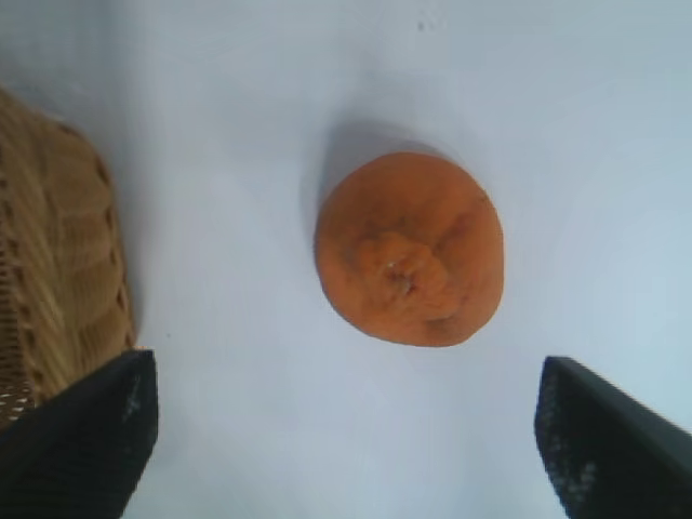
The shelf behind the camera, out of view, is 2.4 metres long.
Operator: Compute the norm of the vector from the surface at <340, 346> to the surface at <136, 303>. Reply in plain English.
Robot: The distance is about 11.0 cm.
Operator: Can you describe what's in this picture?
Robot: A round orange fruit-like object with a bumpy raised middle sits on a plain white surface. Part of a tan woven basket shows at the left edge. Two dark gripper fingers poke in at the lower left and lower right corners.
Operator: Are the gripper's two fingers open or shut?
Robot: They are open, with a wide gap between them.
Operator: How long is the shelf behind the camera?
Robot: The shelf is 2.4 metres long.
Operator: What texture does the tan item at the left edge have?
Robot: It has a woven, wicker-like texture.
Operator: Check the photo: how much farther is the surface at <263, 397> than the orange seen at <410, 249>? Reply in plain English.
Robot: 10.5 cm, approximately.
